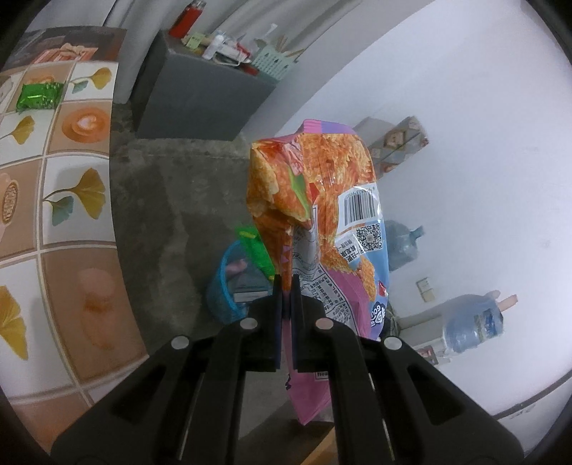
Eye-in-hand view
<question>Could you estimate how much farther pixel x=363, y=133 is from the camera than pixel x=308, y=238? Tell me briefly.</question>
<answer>Just about 49.2in.</answer>
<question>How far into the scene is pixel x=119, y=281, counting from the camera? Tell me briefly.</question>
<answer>That's 5.4in.</answer>
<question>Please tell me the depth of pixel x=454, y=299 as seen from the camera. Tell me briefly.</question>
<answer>About 43.5in from the camera.</answer>
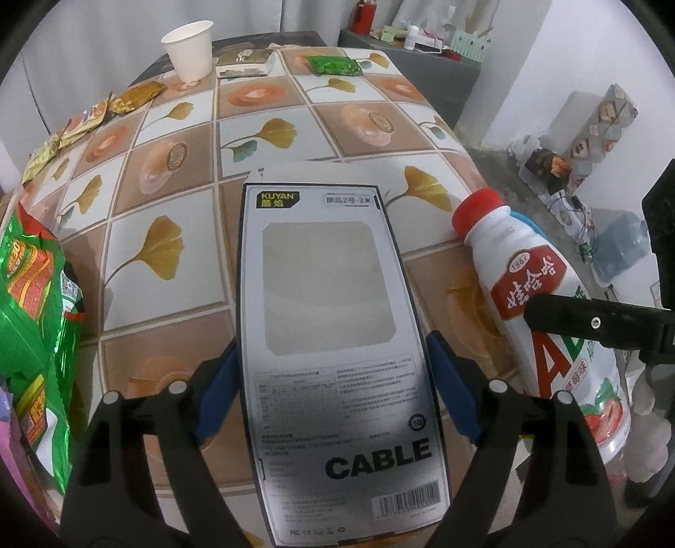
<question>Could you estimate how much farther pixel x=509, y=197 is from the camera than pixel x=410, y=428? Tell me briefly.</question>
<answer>Just about 34.0in.</answer>
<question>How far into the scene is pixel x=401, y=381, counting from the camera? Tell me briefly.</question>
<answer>That's 3.9in.</answer>
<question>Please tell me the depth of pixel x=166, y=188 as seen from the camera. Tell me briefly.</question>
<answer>About 6.5in from the camera.</answer>
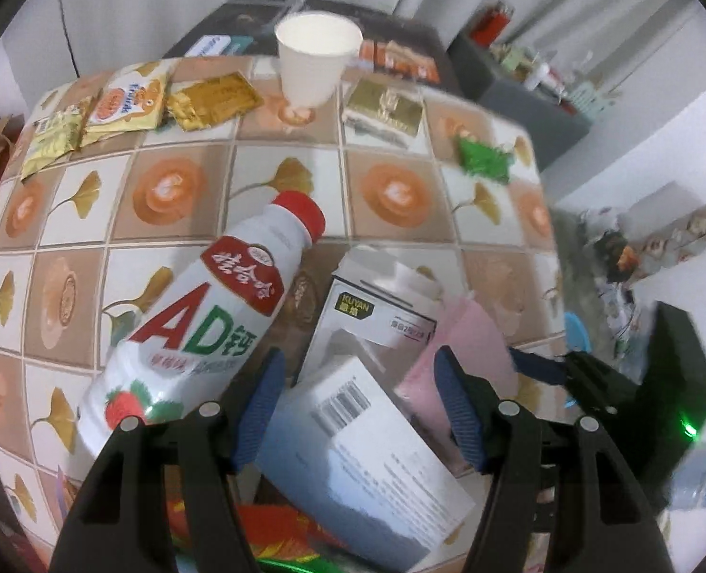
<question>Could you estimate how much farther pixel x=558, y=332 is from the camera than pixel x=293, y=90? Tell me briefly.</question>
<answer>Just about 1.4in.</answer>
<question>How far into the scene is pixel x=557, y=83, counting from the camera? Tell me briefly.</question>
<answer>That's 24.8in.</answer>
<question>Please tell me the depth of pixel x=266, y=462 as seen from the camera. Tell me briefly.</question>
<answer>About 4.3in from the camera.</answer>
